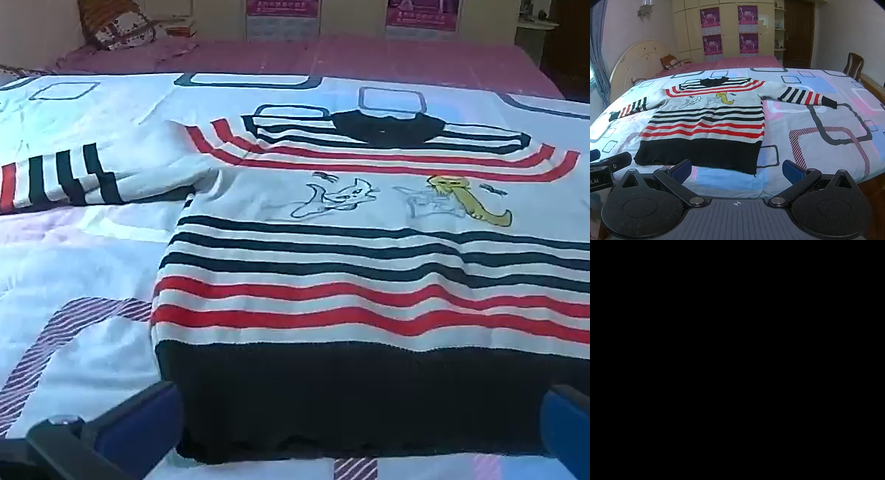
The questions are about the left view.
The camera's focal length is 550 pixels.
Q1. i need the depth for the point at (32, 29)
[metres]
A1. 1.623

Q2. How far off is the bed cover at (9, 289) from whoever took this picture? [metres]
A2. 0.415

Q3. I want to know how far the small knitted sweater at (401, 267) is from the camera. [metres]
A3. 0.443

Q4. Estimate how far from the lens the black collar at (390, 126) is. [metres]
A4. 0.719

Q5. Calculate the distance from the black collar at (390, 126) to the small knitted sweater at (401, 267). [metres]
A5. 0.329

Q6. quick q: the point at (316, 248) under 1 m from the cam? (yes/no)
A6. Yes

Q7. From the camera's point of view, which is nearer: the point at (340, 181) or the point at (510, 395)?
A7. point at (510, 395)

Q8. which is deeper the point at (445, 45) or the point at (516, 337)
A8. point at (445, 45)

